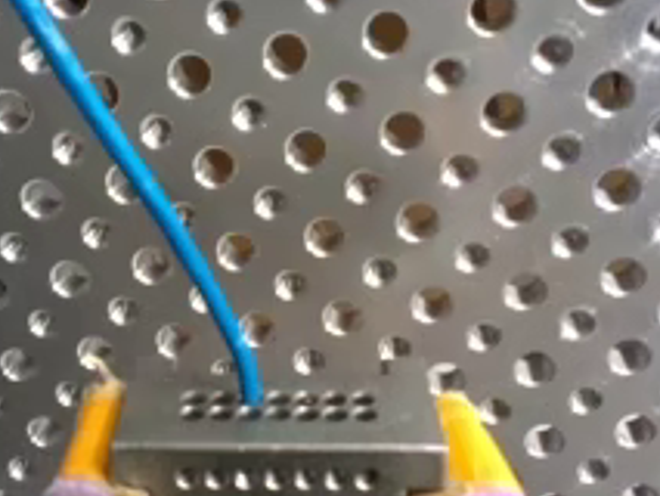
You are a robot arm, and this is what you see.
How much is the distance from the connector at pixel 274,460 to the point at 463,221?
9.9 centimetres
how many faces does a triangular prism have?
Five
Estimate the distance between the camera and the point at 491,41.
18.4 centimetres
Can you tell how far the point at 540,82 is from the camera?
18.7 centimetres
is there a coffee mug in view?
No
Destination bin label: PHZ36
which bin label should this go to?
PHZ36
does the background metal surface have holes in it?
Yes, the metal surface has holes all over it.
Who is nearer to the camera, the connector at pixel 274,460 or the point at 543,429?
The connector at pixel 274,460
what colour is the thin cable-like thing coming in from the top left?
Blue
